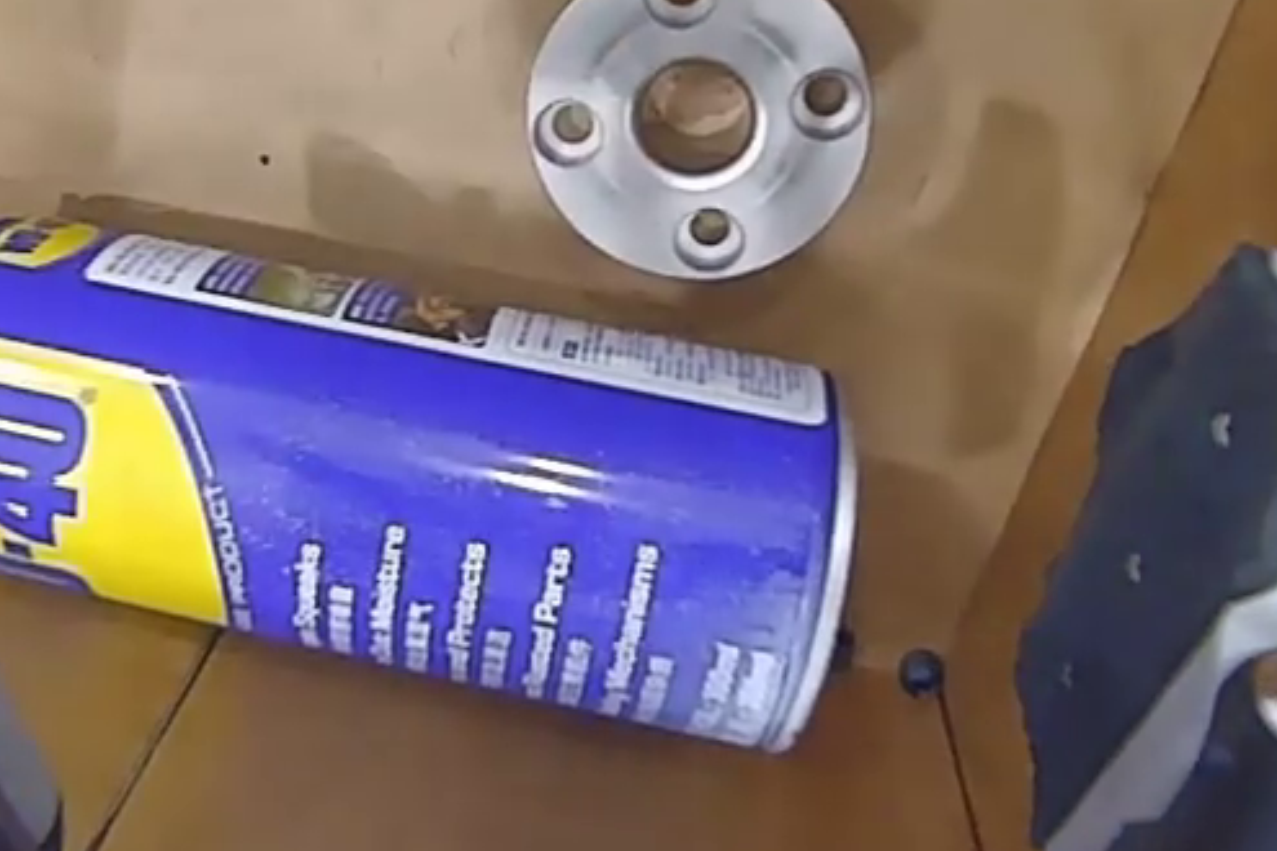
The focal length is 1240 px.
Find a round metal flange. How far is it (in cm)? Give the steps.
Location: (692, 91)
Edges: (527, 112), (868, 112)
Apparent span = 868 - 527 = 341 px
Physical span ≈ 5.7 cm
Depth = focal length × physical span / apparent span = 1240 × 5.7 / 341 = 20.7 cm
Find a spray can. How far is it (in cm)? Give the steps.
Location: (499, 498)
Edges: (258, 632), (334, 273)
Apparent span = √((334 - 258)² + (632 - 273)²) = 367 px
Physical span ≈ 6.1 cm
Depth = focal length × physical span / apparent span = 1240 × 6.1 / 367 = 20.6 cm
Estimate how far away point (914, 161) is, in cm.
22.0
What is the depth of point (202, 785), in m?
0.193
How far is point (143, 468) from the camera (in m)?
0.196
